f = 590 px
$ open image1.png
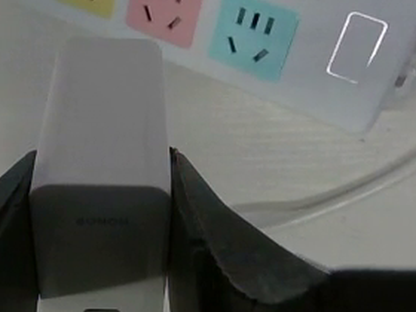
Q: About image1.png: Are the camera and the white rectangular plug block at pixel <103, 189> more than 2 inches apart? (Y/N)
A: Y
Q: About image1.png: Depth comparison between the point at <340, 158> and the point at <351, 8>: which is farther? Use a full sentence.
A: Comparing the point at <340, 158> with the point at <351, 8>, the object at greater depth is the point at <340, 158>.
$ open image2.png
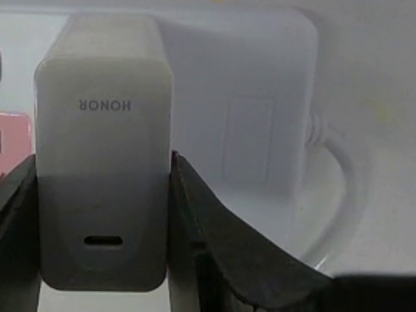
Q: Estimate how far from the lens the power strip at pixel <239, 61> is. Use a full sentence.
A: The photo places the power strip at pixel <239, 61> at a depth of 6.6 inches.
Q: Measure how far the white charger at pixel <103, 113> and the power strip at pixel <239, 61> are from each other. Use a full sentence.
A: The estimated distance from the power strip at pixel <239, 61> to the white charger at pixel <103, 113> is 2.4 inches.
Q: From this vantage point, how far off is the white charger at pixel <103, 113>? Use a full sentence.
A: The estimated depth of the white charger at pixel <103, 113> from the camera is 4.6 inches.
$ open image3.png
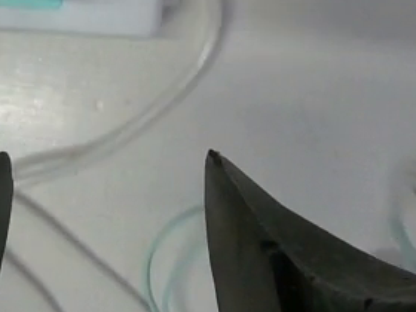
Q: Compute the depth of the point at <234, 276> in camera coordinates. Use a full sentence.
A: The photo places the point at <234, 276> at a depth of 4.3 inches.
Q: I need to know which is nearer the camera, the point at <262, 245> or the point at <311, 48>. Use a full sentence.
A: For the point at <262, 245> versus the point at <311, 48>, closer to the camera is the point at <262, 245>.
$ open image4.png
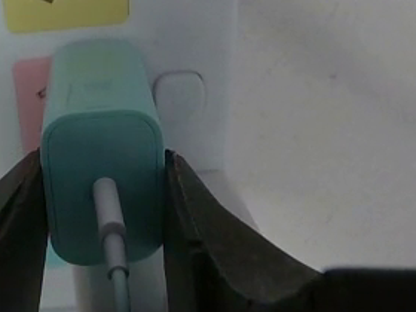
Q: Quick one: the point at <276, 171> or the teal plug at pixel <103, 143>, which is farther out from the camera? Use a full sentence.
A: Seen from the camera, of the teal plug at pixel <103, 143> and the point at <276, 171> the further one is the point at <276, 171>.
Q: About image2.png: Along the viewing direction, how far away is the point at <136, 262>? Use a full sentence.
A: The point at <136, 262> has a depth from the camera of 5.1 inches.
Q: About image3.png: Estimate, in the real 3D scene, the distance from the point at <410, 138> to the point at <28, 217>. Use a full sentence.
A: A string stretched from the point at <410, 138> to the point at <28, 217> would measure 7.8 inches.
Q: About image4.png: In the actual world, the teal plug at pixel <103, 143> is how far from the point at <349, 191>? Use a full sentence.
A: The segment joining the teal plug at pixel <103, 143> and the point at <349, 191> has a length of 6.0 inches.
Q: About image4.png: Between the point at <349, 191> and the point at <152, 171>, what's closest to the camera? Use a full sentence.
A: Weighing the point at <349, 191> against the point at <152, 171> for camera distance, the nearer is the point at <152, 171>.
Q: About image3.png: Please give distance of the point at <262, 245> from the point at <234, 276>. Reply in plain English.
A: Straight-line distance, the point at <262, 245> to the point at <234, 276>: 0.8 inches.
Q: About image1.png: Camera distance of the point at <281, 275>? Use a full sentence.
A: As far as I can tell, the point at <281, 275> is 3.1 inches from the camera.
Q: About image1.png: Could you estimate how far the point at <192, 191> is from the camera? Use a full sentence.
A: In camera coordinates, the point at <192, 191> has a depth of 4.6 inches.
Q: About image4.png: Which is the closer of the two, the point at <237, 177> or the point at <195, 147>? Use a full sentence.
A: Between the point at <237, 177> and the point at <195, 147>, the one closer to the camera is the point at <195, 147>.
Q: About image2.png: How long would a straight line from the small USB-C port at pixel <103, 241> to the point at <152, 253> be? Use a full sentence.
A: The straight-line distance between the small USB-C port at pixel <103, 241> and the point at <152, 253> is 0.4 inches.
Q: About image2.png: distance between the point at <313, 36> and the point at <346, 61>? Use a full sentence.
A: The 3D distance between the point at <313, 36> and the point at <346, 61> comes to 0.9 inches.
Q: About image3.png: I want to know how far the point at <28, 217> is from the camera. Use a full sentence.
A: The depth of the point at <28, 217> is 12.0 inches.
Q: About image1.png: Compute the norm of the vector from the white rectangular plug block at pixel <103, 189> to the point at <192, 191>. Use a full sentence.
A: A straight line from the white rectangular plug block at pixel <103, 189> to the point at <192, 191> would be 0.7 inches long.
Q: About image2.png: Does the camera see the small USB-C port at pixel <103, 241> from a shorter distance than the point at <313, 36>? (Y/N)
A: Y
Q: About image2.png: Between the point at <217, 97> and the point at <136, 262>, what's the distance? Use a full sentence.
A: Between the point at <217, 97> and the point at <136, 262>, the distance is 2.4 inches.
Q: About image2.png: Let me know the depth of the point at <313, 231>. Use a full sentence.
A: The point at <313, 231> appears at a camera distance of 8.5 inches.
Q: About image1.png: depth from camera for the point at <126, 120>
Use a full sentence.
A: Measured from the camera, the point at <126, 120> is 5.1 inches away.
